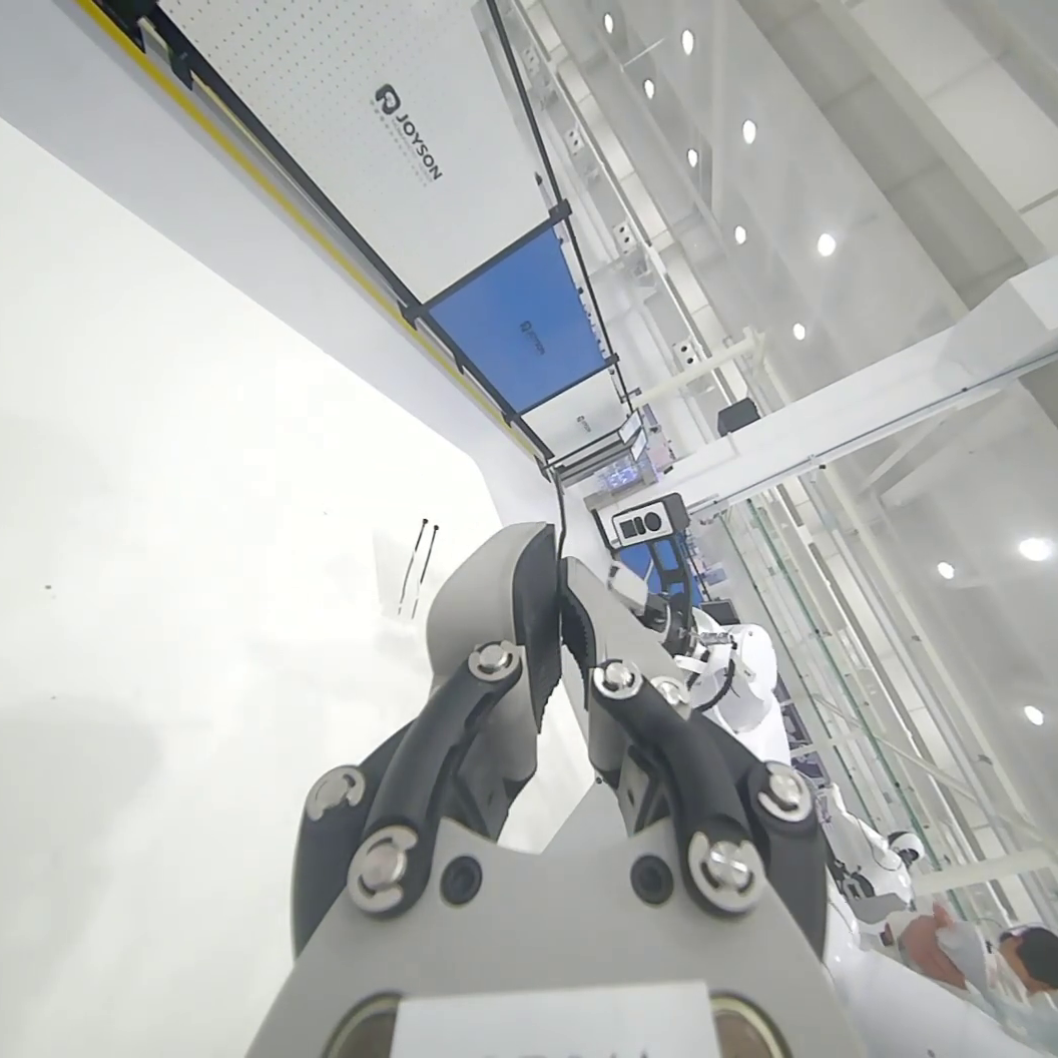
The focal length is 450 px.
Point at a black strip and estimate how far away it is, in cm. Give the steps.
Position in the image: (561, 210)
Edges: (427, 311), (568, 205)
Span in the image = √((568 - 427)² + (311 - 205)²) = 176 px
True span ≈ 89.1 cm
Distance from the camera = focal length × true span / span in the image = 450 × 89.1 / 176 = 227.8 cm
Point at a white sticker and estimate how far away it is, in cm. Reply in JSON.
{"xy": [668, 1012], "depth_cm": 4.9}
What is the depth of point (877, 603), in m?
4.866
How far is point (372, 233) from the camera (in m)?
2.060
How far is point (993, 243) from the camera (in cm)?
295.1
